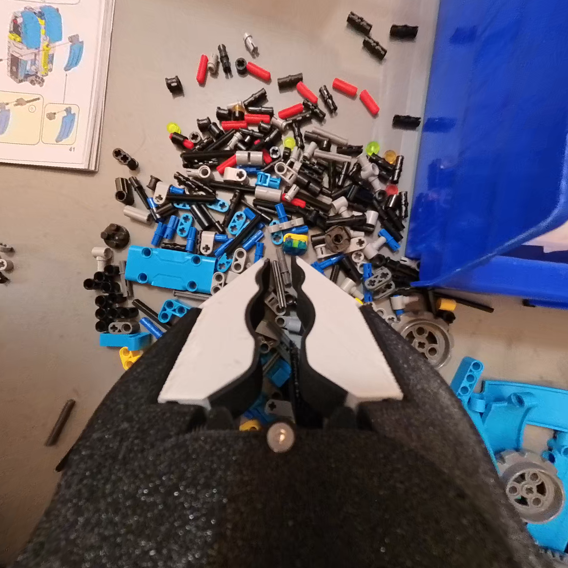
Find the distance between the spot at (343, 114) and the spot at (233, 220). Report lengths in centimeters.
10
If I'm looking through this camera, how far away is the spot at (343, 114) (centimeters)?
15
which is nearer, the spot at (173, 426) or the spot at (279, 421)
spot at (173, 426)
Find the depth of the spot at (233, 220). Report lengths in centimeters.
15
Determine the additional camera distance of the spot at (518, 259) over the spot at (498, 227). Report lengths in centimeters.
3
How far is the spot at (173, 426) away from the spot at (498, 227) (centimeters)?
10
Estimate the distance between the camera and the spot at (204, 204). Report lengths in centimeters.
15
Now find how far the spot at (279, 421) is from the spot at (204, 204). Report lengths in centimeters.
14
